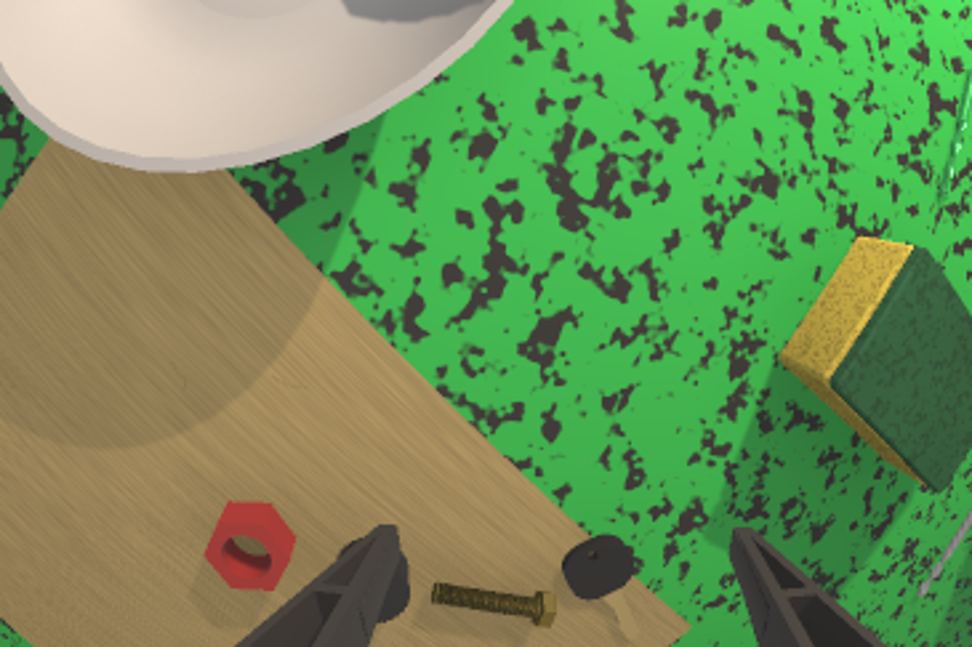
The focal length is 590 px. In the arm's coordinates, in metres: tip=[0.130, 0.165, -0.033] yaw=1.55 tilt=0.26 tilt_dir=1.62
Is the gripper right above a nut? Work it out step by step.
Nut: at (241, 560)
Spot straight below the gripper: (516, 438)
Error right in the picture ≈ -0.095 m
Error up in the picture ≈ -0.034 m
Picture right, in the arm's axes = (cos(yaw), sin(yaw)) = (cos(1.55), sin(1.55)) = (0.021, 1.000)
Picture up, in the arm's axes = (-sin(yaw), cos(yaw)) = (-1.000, 0.021)
Move = error right × picture right + error up × picture up = -0.095 × (0.021, 1.000) + (-0.034) × (-1.000, 0.021) = (0.032, -0.096) m
New position = tip + move = (0.130, 0.165) + (0.032, -0.096) = (0.162, 0.069) m
Distance to move = √(0.032² + (-0.096)²) = 0.101 m
Lined up (within 0.02 m)? 0.101 ≥ 0.02, so no
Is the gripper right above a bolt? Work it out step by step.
Bolt: at (499, 600)
Spot straight below the gripper: (516, 438)
Error right in the picture ≈ -0.010 m
Error up in the picture ≈ -0.057 m
Picture right, in the arm's axes = (cos(yaw), sin(yaw)) = (cos(1.55), sin(1.55)) = (0.021, 1.000)
Picture up, in the arm's axes = (-sin(yaw), cos(yaw)) = (-1.000, 0.021)
Move = error right × picture right + error up × picture up = -0.010 × (0.021, 1.000) + (-0.057) × (-1.000, 0.021) = (0.057, -0.011) m
New position = tip + move = (0.130, 0.165) + (0.057, -0.011) = (0.187, 0.154) m
Distance to move = √(0.057² + (-0.011)²) = 0.058 m
Lined up (within 0.02 m)? 0.058 ≥ 0.02, so no
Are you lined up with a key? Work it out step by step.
Key: at (603, 576)
Spot straight below the gripper: (516, 438)
Error right in the picture ≈ 0.029 m
Error up in the picture ≈ -0.056 m
Picture right, in the arm's axes = (cos(yaw), sin(yaw)) = (cos(1.55), sin(1.55)) = (0.021, 1.000)
Picture up, in the arm's axes = (-sin(yaw), cos(yaw)) = (-1.000, 0.021)
Move = error right × picture right + error up × picture up = 0.029 × (0.021, 1.000) + (-0.056) × (-1.000, 0.021) = (0.057, 0.028) m
New position = tip + move = (0.130, 0.165) + (0.057, 0.028) = (0.187, 0.193) m
Distance to move = √(0.057² + 0.028²) = 0.064 m
Lined up (within 0.02 m)? 0.064 ≥ 0.02, so no
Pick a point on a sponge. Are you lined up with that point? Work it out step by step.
Sponge: at (898, 360)
Spot straight below the gripper: (516, 438)
Error right in the picture ≈ 0.119 m
Error up in the picture ≈ 0.027 m
Picture right, in the arm's axes = (cos(yaw), sin(yaw)) = (cos(1.55), sin(1.55)) = (0.021, 1.000)
Picture up, in the arm's axes = (-sin(yaw), cos(yaw)) = (-1.000, 0.021)
Move = error right × picture right + error up × picture up = 0.119 × (0.021, 1.000) + 0.027 × (-1.000, 0.021) = (-0.025, 0.120) m
New position = tip + move = (0.130, 0.165) + (-0.025, 0.120) = (0.105, 0.285) m
Distance to move = √((-0.025)² + 0.120²) = 0.123 m
Lined up (within 0.02 m)? 0.123 ≥ 0.02, so no
